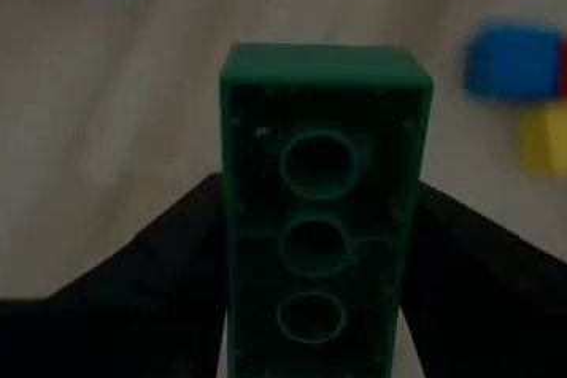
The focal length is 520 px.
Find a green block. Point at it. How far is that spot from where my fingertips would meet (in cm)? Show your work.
Where the fingertips would meet: pixel (316, 202), depth ~ 11.0 cm
Green block: pixel (323, 105), depth ~ 7.5 cm
Forward = object depth - fingertip depth = 7.5 - 11.0 = -3.5 cm
Right of the fingertips ~ -0.2 cm
Down from the fingertips ~ -2.0 cm
Total distance = sqrt(forward**2 + right**2 + down**2) = sqrt((-3.5)**2 + (-0.2)**2 + (-2.0)**2) = 4.0 cm
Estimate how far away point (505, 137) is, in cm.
25.0
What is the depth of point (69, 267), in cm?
25.2
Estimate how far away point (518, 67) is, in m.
0.227
